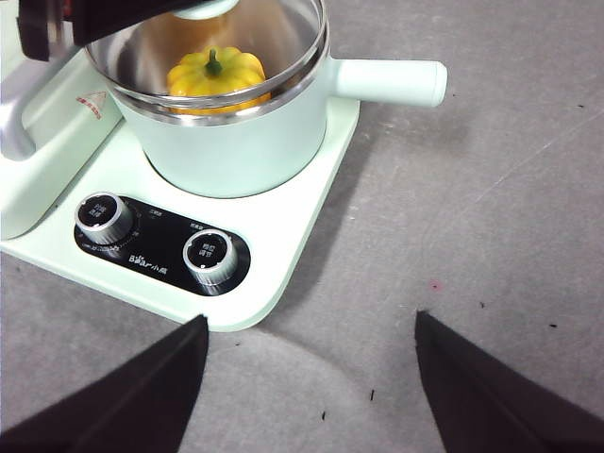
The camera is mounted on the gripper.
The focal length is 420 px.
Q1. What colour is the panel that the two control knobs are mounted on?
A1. Black.

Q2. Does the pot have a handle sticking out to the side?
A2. Yes, a handle sticks out from the right side of the pot.

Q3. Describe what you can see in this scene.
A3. A pale green cooking appliance with two silver knobs sits on a grey, speckled surface. A matching pot with a metal rim rests on it, and a small yellow pumpkin is inside. Dark gripper parts show at the top left and along the bottom of the view.

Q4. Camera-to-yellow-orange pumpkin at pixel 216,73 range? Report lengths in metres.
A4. 0.320

